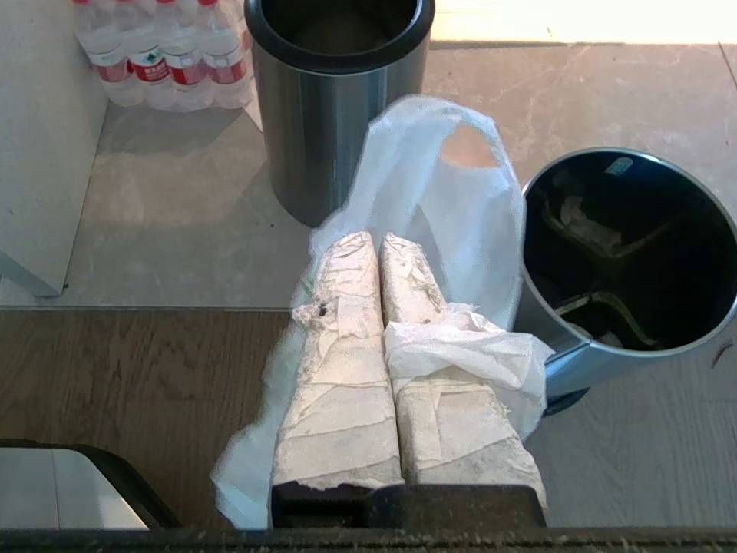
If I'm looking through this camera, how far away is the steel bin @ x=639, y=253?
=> 21.6 inches
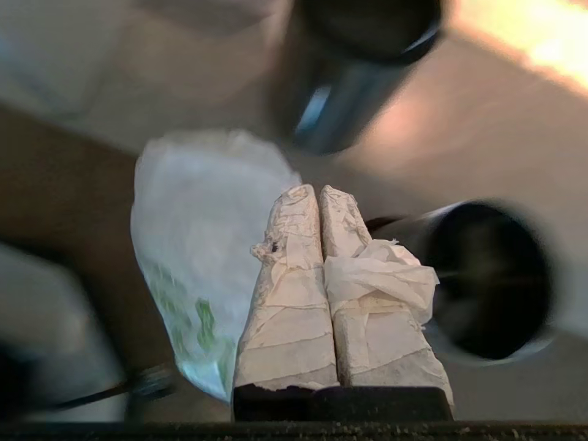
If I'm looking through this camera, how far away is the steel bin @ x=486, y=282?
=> 22.9 inches
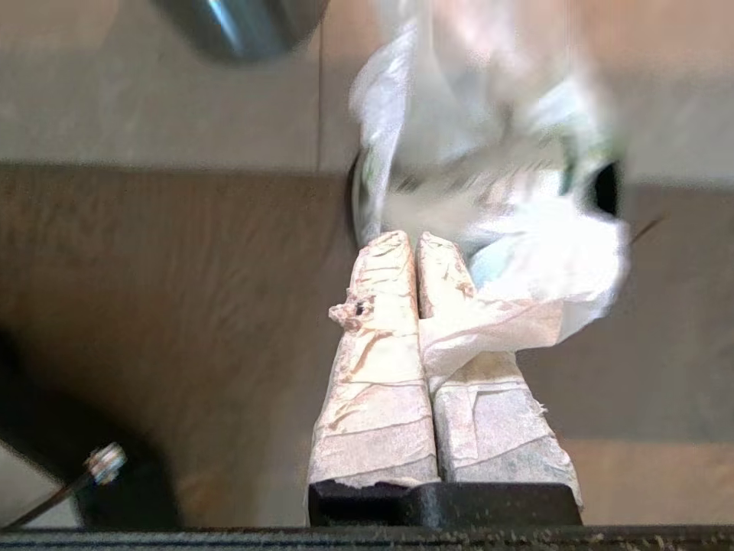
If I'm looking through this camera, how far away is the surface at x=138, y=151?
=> 25.6 inches
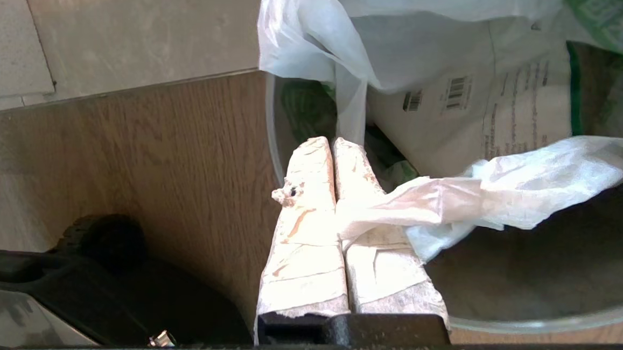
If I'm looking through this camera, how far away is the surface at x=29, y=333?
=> 15.9 inches
